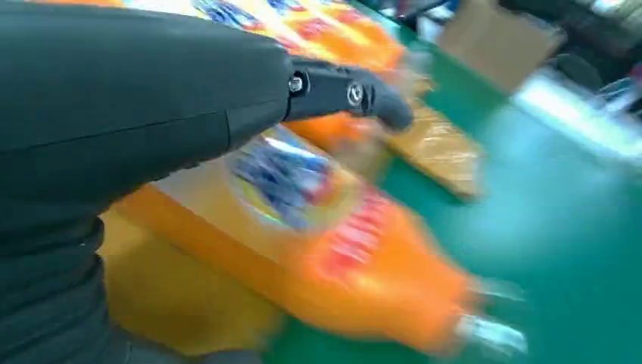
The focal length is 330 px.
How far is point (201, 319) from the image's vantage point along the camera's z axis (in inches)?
7.34

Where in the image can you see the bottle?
(326,236)

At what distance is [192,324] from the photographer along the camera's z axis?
7.21 inches

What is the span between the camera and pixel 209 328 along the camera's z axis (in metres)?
0.185

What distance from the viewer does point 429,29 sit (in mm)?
758

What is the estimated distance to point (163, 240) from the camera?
0.206 m
